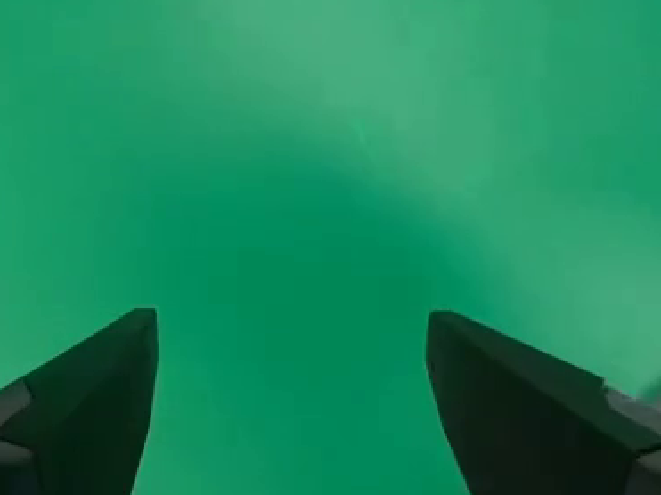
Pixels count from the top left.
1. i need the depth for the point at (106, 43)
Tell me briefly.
It's roughly 16.9 cm from the lens.
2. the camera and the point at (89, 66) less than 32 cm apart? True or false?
True.
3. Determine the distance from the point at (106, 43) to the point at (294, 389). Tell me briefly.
roughly 12.4 cm
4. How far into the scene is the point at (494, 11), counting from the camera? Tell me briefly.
I'd say 17.0 cm.
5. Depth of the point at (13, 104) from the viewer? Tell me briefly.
Roughly 17.0 cm.
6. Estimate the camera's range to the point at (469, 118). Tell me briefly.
The depth is 17.4 cm.
